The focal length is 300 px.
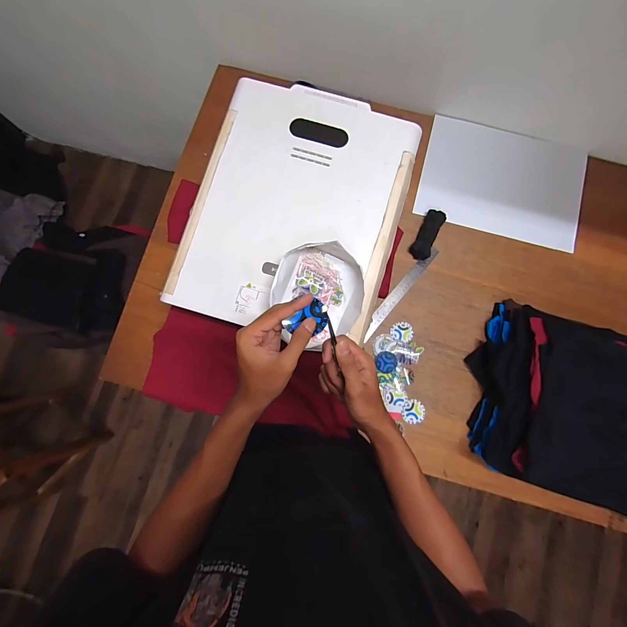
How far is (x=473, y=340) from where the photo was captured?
2.434 feet

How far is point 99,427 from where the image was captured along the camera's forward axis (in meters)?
1.460

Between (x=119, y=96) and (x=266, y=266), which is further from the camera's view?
(x=119, y=96)

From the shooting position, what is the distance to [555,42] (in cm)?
70.2

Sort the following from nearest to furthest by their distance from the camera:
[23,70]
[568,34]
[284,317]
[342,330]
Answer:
1. [284,317]
2. [342,330]
3. [568,34]
4. [23,70]

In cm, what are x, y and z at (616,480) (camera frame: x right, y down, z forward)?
(65.2, 36.0, 65.5)

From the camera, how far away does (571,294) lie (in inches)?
29.04

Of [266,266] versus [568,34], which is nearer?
[266,266]

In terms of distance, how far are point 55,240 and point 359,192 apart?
1.147 m

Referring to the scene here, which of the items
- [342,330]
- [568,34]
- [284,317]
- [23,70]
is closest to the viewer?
[284,317]

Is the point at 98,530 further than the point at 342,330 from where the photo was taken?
Yes

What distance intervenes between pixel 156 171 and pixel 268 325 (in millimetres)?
1802

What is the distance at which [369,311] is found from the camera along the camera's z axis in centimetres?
59.0

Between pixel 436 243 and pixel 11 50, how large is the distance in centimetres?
184.7

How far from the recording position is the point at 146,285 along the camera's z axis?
0.754m

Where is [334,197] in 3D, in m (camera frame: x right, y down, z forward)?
(0.043, -0.236, 0.617)

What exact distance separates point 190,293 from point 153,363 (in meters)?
0.247

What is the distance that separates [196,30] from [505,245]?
157.0 cm

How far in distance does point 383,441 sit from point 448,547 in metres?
0.139

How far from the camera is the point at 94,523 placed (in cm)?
139.3

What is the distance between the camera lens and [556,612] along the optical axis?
4.557 ft

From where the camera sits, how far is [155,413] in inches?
55.98

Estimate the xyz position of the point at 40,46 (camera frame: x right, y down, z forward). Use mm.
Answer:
(-1103, -1081, 1229)
